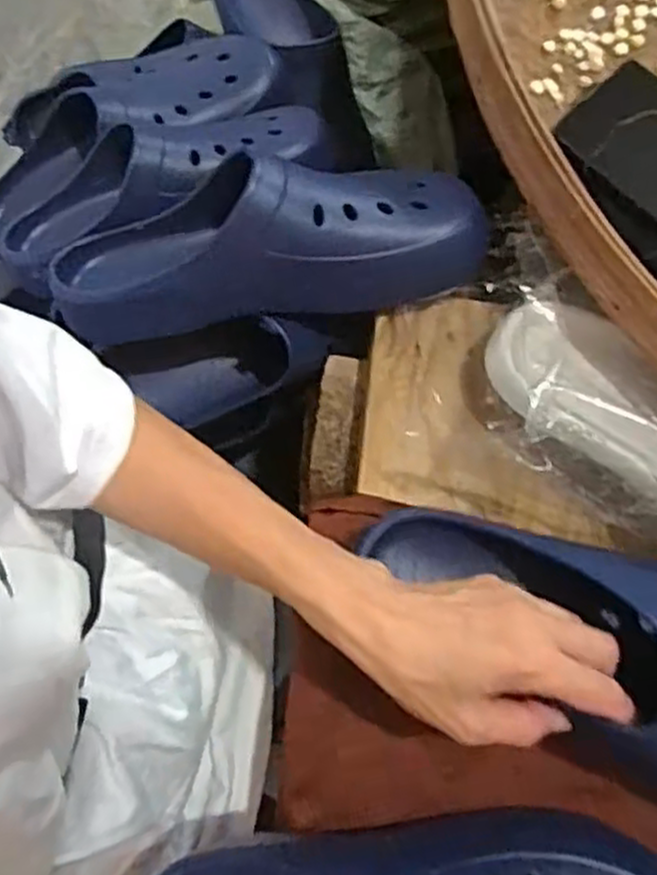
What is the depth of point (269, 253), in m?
0.463
